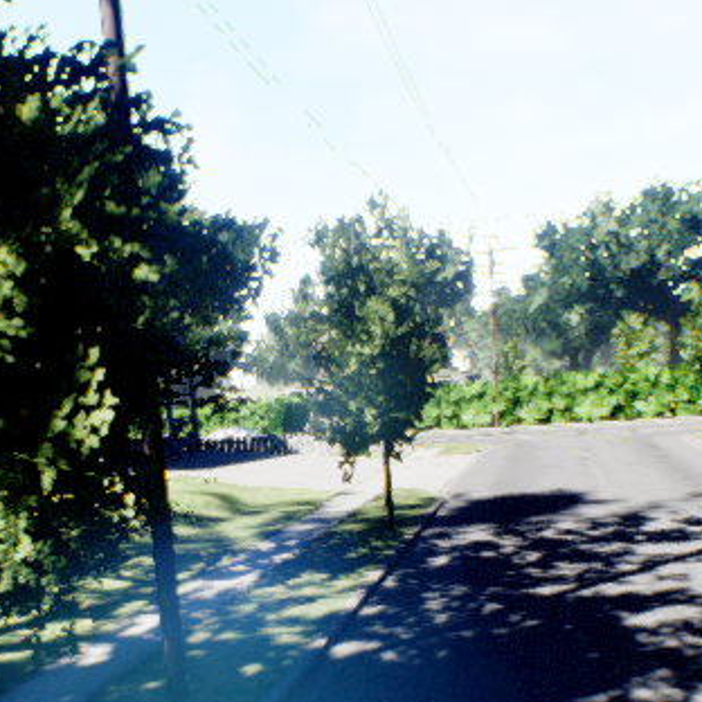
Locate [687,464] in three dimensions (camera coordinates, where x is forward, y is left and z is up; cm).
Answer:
(2494, -1122, -404)

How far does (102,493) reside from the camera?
4.06 m

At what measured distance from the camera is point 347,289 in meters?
16.1

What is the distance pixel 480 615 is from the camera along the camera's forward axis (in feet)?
32.2

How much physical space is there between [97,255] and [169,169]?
81.0 metres

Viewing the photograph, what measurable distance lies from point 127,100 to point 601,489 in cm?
1812

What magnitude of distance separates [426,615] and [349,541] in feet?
16.8

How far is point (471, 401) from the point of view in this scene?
51326mm

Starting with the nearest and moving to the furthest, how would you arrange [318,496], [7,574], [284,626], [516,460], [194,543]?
[7,574] → [284,626] → [194,543] → [318,496] → [516,460]

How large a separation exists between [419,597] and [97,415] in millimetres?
8416

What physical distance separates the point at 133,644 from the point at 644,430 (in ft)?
118

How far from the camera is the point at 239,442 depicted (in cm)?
3831

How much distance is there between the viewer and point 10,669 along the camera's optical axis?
8.43 meters

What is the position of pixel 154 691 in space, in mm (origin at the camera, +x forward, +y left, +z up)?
(7297, 2185, -3784)

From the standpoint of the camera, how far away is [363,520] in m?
17.3

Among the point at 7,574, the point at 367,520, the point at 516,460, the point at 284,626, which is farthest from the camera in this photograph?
the point at 516,460

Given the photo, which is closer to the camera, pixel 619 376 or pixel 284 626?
pixel 284 626

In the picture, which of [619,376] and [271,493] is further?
[619,376]

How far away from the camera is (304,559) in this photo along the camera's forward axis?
13.5 metres

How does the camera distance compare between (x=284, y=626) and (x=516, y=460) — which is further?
(x=516, y=460)

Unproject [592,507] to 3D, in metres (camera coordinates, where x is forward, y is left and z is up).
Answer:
(17.82, -5.89, -3.96)

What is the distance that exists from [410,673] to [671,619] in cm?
376

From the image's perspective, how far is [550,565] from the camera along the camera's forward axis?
40.6 feet
